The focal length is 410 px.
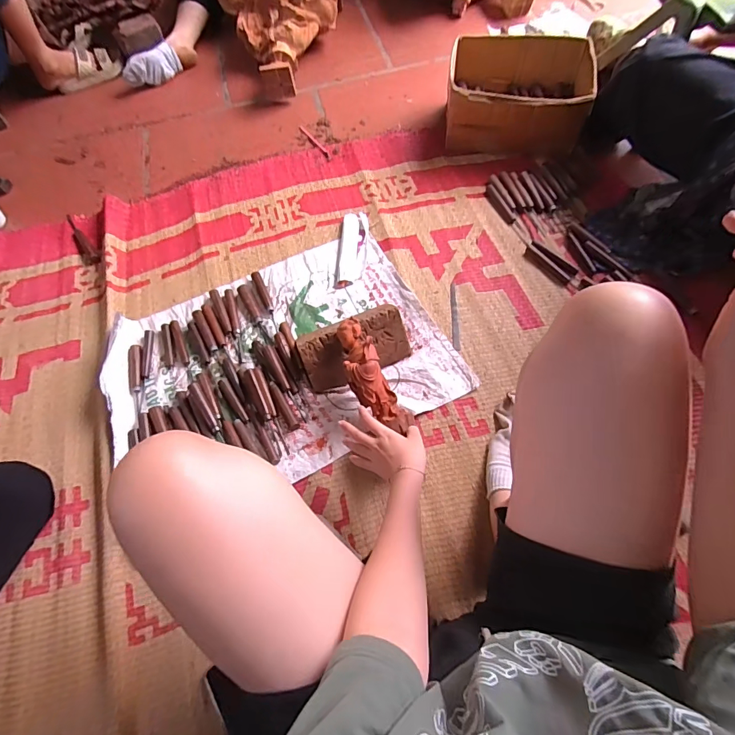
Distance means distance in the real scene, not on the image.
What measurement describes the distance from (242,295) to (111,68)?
1.070 metres

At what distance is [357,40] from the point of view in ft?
4.351

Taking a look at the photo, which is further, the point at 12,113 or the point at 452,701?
the point at 12,113

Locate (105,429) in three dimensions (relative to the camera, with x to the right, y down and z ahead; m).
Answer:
(-0.485, 0.116, 0.762)

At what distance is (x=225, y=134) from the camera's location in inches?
46.35

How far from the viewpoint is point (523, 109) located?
3.039 ft

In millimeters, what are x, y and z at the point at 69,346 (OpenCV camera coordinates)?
(-638, -46, 883)

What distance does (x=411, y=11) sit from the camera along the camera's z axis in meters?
1.405

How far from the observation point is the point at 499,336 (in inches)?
32.72

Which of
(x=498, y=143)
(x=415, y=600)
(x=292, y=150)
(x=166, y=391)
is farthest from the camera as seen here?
(x=292, y=150)

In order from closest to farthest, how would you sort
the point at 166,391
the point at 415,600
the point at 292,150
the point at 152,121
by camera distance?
1. the point at 415,600
2. the point at 166,391
3. the point at 292,150
4. the point at 152,121

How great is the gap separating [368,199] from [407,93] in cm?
41.7

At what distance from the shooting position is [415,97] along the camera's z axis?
3.822ft

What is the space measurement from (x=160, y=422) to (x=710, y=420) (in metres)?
0.811

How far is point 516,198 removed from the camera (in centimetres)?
96.7

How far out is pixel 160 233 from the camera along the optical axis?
1022 mm

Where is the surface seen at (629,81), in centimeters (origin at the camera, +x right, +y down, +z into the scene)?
(52.4, -57.3, 82.4)

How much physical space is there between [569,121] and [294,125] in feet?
2.348

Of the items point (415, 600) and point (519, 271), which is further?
point (519, 271)

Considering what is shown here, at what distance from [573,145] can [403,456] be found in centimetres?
88.2

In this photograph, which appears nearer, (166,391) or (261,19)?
(166,391)

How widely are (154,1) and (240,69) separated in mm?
337

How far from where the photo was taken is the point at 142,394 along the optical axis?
0.816 m
